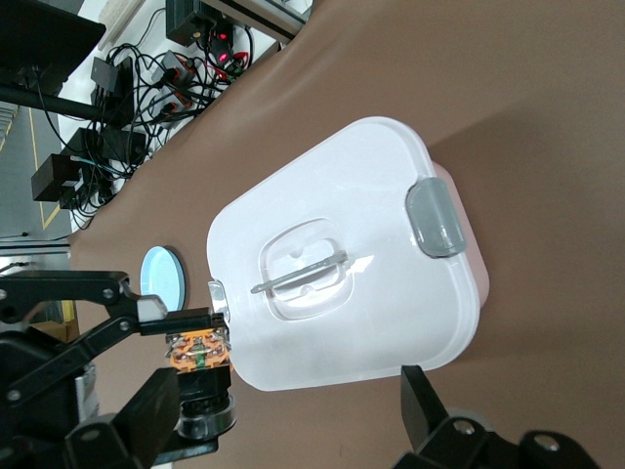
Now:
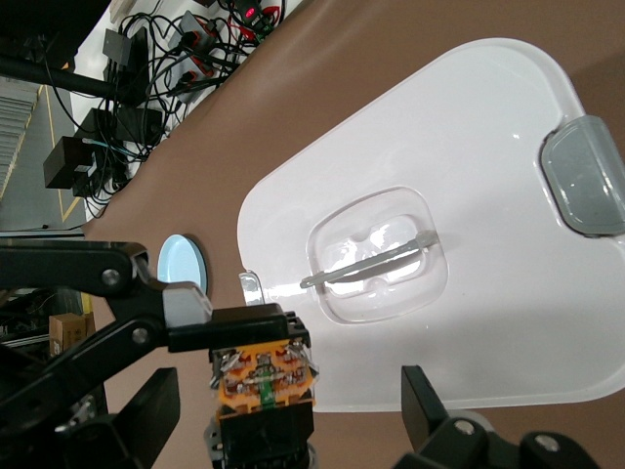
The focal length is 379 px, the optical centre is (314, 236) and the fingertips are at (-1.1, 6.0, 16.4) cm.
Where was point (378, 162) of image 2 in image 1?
[308, 199]
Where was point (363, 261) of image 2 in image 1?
[294, 273]
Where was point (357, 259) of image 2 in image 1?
[292, 271]
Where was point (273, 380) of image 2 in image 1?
[203, 352]
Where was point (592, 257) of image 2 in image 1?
[434, 271]
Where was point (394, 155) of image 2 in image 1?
[319, 194]
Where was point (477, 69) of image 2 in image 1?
[368, 139]
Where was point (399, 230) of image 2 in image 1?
[322, 249]
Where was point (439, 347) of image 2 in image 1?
[347, 336]
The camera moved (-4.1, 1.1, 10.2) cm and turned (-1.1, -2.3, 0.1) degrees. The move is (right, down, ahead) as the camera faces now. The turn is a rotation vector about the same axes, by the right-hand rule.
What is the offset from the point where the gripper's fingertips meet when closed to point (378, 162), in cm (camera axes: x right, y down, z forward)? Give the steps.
In image 1: (308, 199)
Lens distortion: small
Corrected for the turn = (308, 199) rotated by (1.1, 2.3, -0.1) degrees = (323, 192)
Shift in x = 323 − 378 = -55 px
Pixels from centre = 323 − 314 = 9 px
Depth = (focal length × move right − pixels from centre × move ahead) / shift = (379 × (-4.1) − 9 × 10.2) / (-55) = (-1553.9 − 91.8) / (-55) = -1645.7 / (-55) = 29.9 cm
Right of the camera = (x − centre x) × depth / focal length = (378 − 314) × 29.9 / 379 = 5.0 cm
Down from the camera = (y − centre y) × depth / focal length = (162 − 236) × 29.9 / 379 = -5.8 cm
From the fingertips = (right, down, depth) − fingertips = (5.0, -5.8, 29.9) − (-1.1, 6.0, 16.4) = (6.1, -11.8, 13.5) cm
Between the fingers? no
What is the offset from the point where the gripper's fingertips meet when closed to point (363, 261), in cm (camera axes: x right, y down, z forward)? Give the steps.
In image 1: (294, 273)
Lens distortion: small
Corrected for the turn = (294, 273) rotated by (1.1, 2.3, -0.1) degrees = (309, 266)
Shift in x = 309 − 363 = -54 px
Pixels from centre = 309 − 314 = -5 px
Depth = (focal length × move right − pixels from centre × move ahead) / shift = (379 × (-4.1) − (-5) × 10.2) / (-54) = (-1553.9 − (-51)) / (-54) = -1502.9 / (-54) = 27.8 cm
Right of the camera = (x − centre x) × depth / focal length = (363 − 314) × 27.8 / 379 = 3.6 cm
Down from the camera = (y − centre y) × depth / focal length = (261 − 236) × 27.8 / 379 = 1.8 cm
From the fingertips = (right, down, depth) − fingertips = (3.6, 1.8, 27.8) − (-1.1, 6.0, 16.4) = (4.7, -4.2, 11.4) cm
Between the fingers? no
